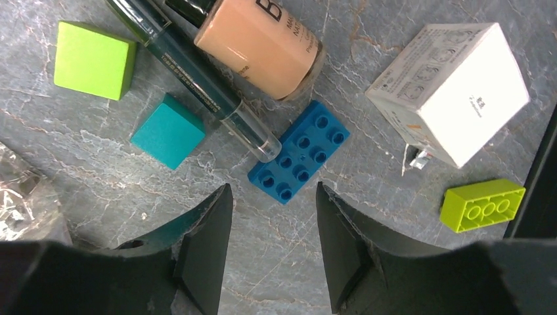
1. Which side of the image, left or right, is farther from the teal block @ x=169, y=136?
right
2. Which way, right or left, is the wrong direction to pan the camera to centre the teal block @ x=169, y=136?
right
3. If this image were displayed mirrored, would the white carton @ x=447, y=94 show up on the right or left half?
left
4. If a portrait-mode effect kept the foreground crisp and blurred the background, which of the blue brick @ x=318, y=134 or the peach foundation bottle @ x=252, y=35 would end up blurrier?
the blue brick
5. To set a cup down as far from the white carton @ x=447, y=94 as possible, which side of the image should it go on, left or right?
left
